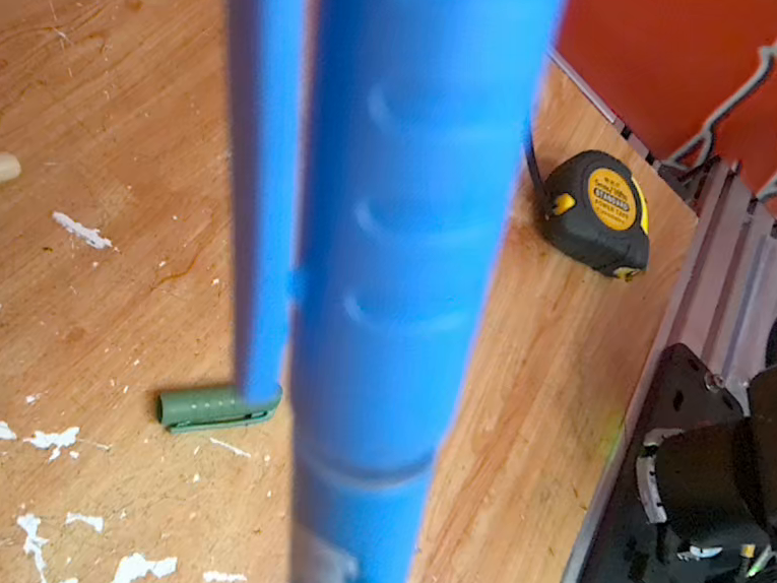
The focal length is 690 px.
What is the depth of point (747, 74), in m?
0.55
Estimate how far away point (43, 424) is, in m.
0.28
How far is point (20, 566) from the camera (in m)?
0.26
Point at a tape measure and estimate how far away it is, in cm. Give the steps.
Pixel: (594, 204)
Endpoints: (541, 214), (646, 214)
Span in the image = 646 - 541 = 105 px
Real span ≈ 7.2 cm
Distance = focal length × real span / span in the image = 690 × 7.2 / 105 = 47.3 cm
